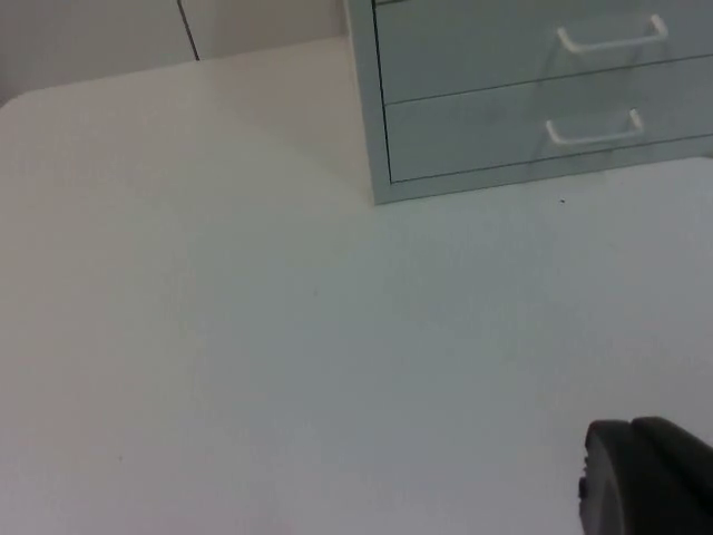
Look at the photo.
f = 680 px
Point column 142, row 256 is how far from the cabinet seen at column 535, row 100 (cm)? -> Approximately 33 centimeters.
Would you say the cabinet seen at column 535, row 100 lies more than 40 centimeters from where the camera is? Answer yes or no. -> Yes.
Could you check which is nearer to the camera, point column 98, row 77 or point column 12, row 337? -> Point column 12, row 337.
What's the camera depth reading for point column 295, row 342 (cm)? -> Approximately 49 centimeters.
If I'm looking through this camera, how far away is point column 622, row 78 (cm)? -> Approximately 50 centimeters.
How far from the camera would you say point column 142, row 256 is (cm)? -> Approximately 57 centimeters.
What depth does the camera see point column 435, row 295 at (cm)? -> Approximately 51 centimeters.
